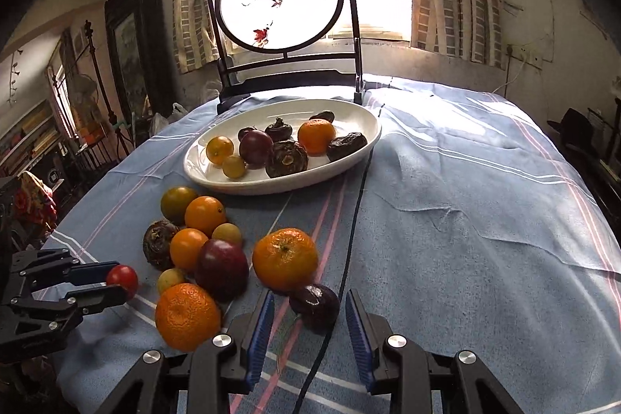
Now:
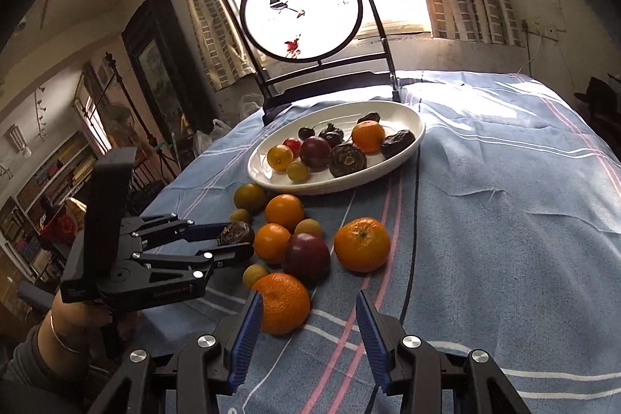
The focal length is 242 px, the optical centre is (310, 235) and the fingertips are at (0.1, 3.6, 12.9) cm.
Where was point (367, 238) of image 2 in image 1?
[289, 254]
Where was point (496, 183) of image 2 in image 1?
[452, 201]
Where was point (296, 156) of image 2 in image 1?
[235, 150]
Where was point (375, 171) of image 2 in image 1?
[314, 174]
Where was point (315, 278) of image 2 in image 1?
[229, 292]
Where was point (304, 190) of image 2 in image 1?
[234, 189]
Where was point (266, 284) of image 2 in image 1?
[171, 296]
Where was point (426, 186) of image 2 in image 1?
[371, 197]
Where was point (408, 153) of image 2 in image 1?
[355, 158]
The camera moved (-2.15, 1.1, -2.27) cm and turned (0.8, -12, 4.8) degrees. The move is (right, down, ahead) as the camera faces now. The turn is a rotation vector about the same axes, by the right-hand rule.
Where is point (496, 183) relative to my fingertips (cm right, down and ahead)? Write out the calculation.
In image 1: (452, 201)
Lens distortion: too large to triangulate
Estimated depth ≈ 17.5 cm
Right of the camera ≈ 17.6 cm
Down from the camera ≈ -4.9 cm
Offset = (right, down, depth) - fingertips = (17.6, -4.9, 17.5) - (0.1, 3.6, 12.9) = (17.5, -8.5, 4.6) cm
Would closing now pinch that exact spot? no
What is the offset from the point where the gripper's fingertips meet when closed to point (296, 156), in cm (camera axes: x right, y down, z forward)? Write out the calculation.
In image 1: (235, 150)
Lens distortion: too large to triangulate
Estimated depth ≈ 34.0 cm
Right of the camera ≈ -2.1 cm
Down from the camera ≈ -11.5 cm
Offset = (right, down, depth) - fingertips = (-2.1, -11.5, 34.0) - (0.1, 3.6, 12.9) = (-2.2, -15.1, 21.1) cm
Would closing now pinch that exact spot? no
